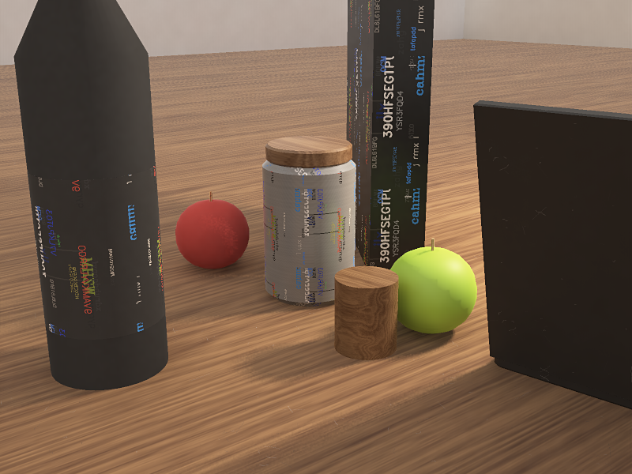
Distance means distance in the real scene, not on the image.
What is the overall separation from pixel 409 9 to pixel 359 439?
0.403 m

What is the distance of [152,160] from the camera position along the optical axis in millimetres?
551

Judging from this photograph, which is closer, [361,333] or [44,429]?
[44,429]

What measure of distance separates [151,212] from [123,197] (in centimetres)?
3.0

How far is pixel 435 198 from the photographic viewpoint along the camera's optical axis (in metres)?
1.073

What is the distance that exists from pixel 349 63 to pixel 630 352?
49.0cm

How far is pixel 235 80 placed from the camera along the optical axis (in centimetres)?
249.0

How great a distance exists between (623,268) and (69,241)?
36.1 cm

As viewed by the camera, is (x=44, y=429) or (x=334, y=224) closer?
(x=44, y=429)

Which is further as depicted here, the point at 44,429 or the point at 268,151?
the point at 268,151

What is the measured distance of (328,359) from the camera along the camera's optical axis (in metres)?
0.606

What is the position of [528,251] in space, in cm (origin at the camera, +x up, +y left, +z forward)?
(-1.0, -14.3, 52.4)

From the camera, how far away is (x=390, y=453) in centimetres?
48.3

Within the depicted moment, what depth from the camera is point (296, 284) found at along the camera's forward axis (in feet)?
2.283

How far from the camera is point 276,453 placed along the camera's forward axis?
0.483m

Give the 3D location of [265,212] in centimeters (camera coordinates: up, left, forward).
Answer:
(2.2, 4.6, 70.4)

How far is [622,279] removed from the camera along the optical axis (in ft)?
1.600
